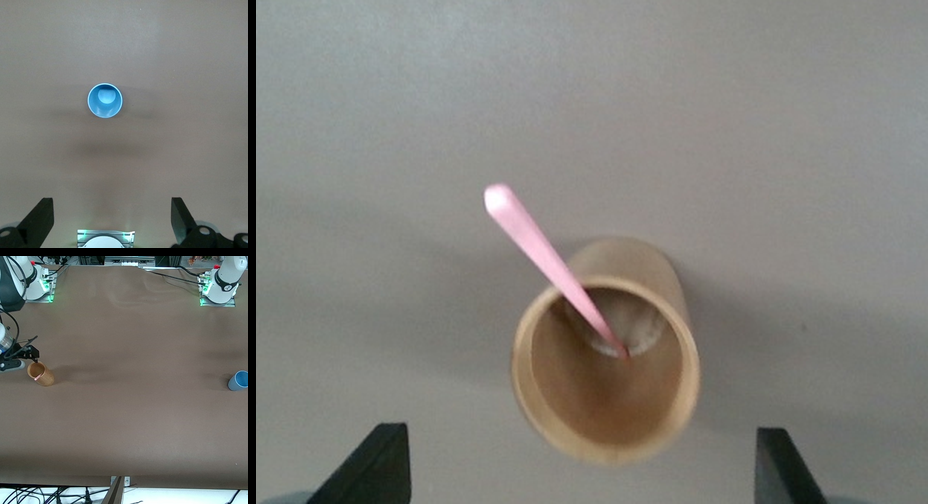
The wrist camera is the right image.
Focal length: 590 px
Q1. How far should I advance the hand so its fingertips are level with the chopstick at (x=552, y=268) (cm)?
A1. 4.7 cm

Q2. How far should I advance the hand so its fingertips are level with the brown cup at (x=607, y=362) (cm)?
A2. 18.7 cm

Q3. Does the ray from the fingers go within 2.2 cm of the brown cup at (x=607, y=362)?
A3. no

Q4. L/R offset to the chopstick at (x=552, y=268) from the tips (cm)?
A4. 1.5 cm left

